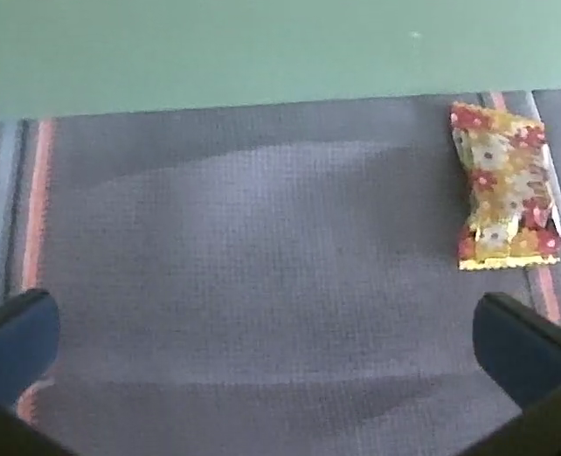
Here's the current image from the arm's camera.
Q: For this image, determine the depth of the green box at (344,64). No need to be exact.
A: 19 centimetres
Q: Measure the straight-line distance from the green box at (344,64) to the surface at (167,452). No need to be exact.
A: 12 centimetres
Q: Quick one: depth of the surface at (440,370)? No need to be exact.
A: 18 centimetres
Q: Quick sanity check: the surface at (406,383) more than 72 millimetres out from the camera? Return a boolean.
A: True
